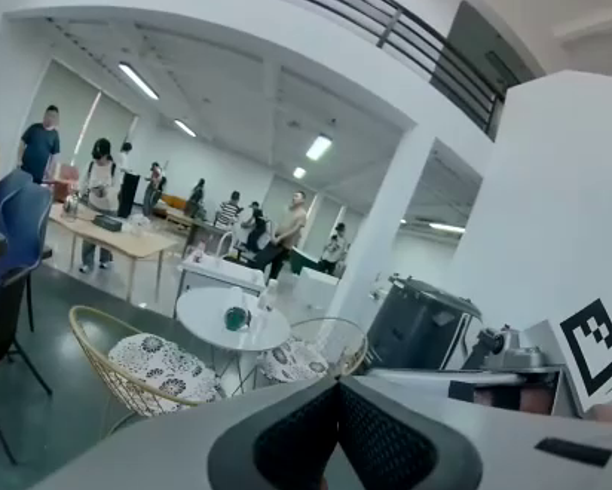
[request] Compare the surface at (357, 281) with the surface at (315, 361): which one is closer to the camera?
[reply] The surface at (315, 361).
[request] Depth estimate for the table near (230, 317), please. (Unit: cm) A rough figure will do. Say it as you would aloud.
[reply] Seventy-nine centimetres.
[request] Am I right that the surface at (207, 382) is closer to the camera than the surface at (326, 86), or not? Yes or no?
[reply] Yes.
